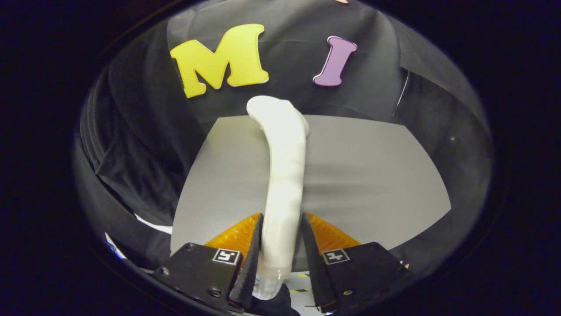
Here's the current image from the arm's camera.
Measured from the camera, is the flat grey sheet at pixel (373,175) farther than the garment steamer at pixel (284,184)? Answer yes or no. Yes.
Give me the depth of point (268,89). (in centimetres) 52.4 cm.
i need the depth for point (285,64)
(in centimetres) 42.6 cm.
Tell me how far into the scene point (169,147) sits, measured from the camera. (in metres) 0.155 m.
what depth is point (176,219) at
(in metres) 0.124 m.
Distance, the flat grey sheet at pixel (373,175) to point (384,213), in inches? 2.6 in.
